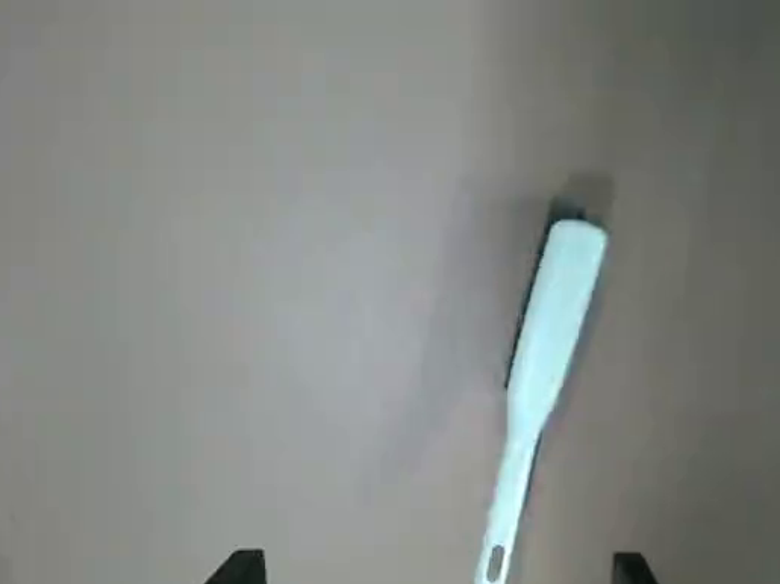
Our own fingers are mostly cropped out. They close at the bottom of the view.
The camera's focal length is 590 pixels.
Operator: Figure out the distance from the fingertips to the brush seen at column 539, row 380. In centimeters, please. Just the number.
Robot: 29.3
